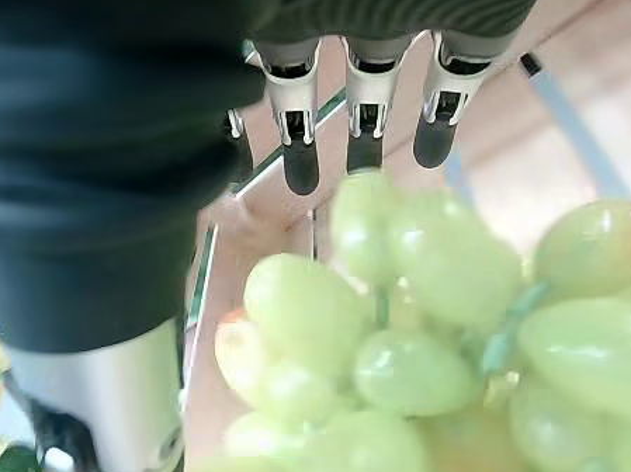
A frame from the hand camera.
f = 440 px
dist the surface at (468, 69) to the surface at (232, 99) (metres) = 0.099
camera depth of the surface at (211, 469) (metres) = 0.100
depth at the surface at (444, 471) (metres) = 0.096
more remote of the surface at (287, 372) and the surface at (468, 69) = surface at (468, 69)
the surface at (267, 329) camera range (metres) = 0.109
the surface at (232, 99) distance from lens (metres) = 0.057
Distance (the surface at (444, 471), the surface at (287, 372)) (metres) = 0.043
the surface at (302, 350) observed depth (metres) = 0.107
